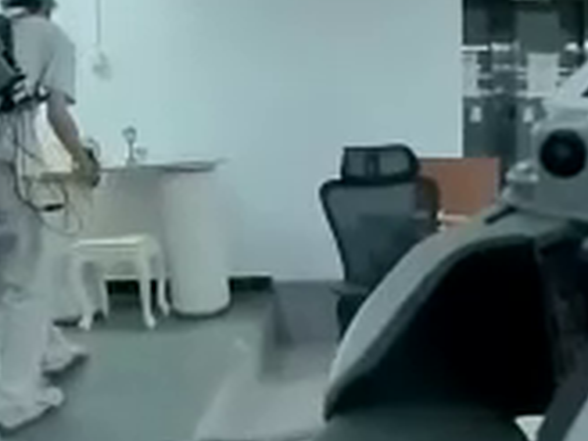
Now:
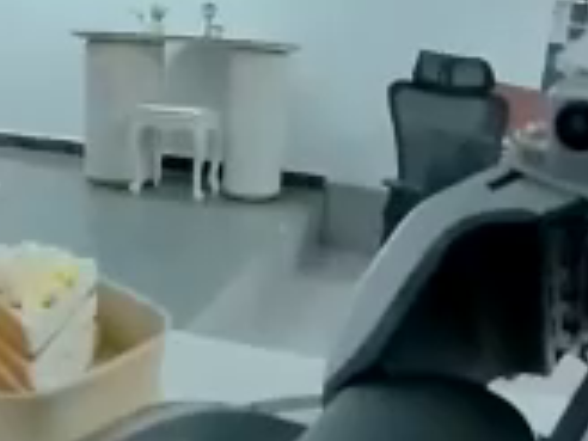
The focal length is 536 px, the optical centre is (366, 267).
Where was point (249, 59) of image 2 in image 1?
[178, 178]
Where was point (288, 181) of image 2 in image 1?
[236, 288]
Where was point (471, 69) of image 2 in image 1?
[394, 156]
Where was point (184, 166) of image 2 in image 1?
[131, 290]
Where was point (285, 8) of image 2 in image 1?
[202, 121]
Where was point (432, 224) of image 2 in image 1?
moved
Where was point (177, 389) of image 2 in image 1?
out of view
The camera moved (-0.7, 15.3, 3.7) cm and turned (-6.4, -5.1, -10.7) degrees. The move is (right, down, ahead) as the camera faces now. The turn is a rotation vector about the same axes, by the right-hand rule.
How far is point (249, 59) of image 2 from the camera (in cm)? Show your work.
In image 1: (178, 178)
Lens distortion: too large to triangulate
Depth ≈ 237.0 cm
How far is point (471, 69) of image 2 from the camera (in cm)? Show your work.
In image 1: (394, 156)
Lens distortion: too large to triangulate
Depth ≈ 213.0 cm
